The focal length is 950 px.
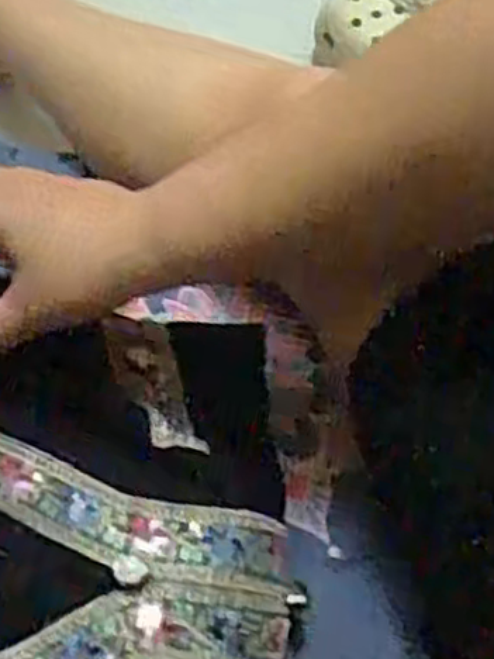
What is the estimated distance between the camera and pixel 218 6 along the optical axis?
33.06 inches

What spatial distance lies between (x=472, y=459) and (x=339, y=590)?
4.06 inches

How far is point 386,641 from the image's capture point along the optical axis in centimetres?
53.3

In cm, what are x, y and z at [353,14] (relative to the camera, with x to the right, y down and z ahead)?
(9.7, -27.9, 82.8)

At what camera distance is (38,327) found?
17.89 inches

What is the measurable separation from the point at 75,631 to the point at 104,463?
0.106 metres

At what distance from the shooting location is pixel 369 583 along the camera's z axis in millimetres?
537

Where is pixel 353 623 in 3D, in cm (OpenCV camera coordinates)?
(5.3, 14.8, 53.9)

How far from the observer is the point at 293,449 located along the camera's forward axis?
1.840ft

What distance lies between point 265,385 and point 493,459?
0.128 metres

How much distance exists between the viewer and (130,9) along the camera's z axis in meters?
0.855

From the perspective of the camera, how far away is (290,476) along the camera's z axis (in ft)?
1.832

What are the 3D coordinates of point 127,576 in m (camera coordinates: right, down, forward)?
(-0.057, 0.112, 0.465)

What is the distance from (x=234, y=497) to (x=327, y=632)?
0.081m

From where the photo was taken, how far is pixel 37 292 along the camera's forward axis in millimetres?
449

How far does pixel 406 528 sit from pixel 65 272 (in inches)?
8.71

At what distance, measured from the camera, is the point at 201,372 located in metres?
0.561
